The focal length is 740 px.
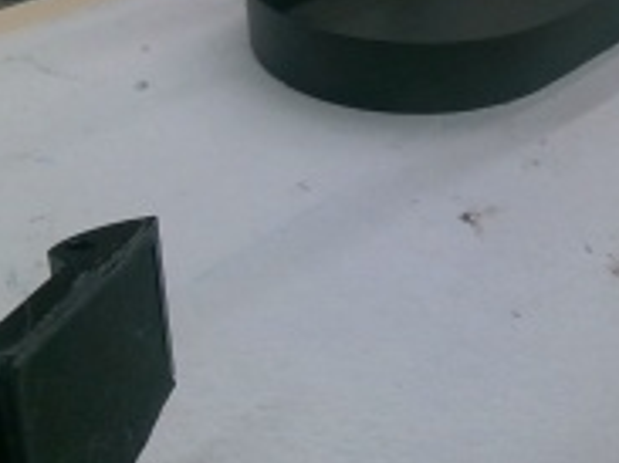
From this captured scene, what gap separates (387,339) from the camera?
0.652 ft

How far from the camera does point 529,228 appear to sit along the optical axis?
0.229 metres

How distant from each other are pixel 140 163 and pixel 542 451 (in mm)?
173

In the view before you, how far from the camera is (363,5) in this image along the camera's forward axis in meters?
0.362

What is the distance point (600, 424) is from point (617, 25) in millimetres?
212

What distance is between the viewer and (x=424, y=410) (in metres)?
0.180

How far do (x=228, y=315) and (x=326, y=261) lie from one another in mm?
35

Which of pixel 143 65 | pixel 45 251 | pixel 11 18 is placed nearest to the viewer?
pixel 45 251

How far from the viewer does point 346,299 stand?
0.696 ft

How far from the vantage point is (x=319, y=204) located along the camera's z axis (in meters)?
0.246

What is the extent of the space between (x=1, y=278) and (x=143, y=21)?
180 millimetres

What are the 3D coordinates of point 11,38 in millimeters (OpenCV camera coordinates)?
(-136, -89, 358)

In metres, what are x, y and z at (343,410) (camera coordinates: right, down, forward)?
(0.009, 0.045, 0.182)

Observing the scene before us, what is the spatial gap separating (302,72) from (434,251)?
0.355ft

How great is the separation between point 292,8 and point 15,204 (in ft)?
0.548

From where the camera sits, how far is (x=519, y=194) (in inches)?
9.57

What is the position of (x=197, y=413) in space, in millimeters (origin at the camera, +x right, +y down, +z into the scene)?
(-27, 46, 186)

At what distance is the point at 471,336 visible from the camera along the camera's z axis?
197mm

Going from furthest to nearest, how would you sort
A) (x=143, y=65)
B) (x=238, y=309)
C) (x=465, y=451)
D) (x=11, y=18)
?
1. (x=11, y=18)
2. (x=143, y=65)
3. (x=238, y=309)
4. (x=465, y=451)

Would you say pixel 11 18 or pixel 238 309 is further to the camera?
pixel 11 18

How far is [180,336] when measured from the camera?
0.206m

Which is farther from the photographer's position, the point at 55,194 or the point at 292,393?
the point at 55,194

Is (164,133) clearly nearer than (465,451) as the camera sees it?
No
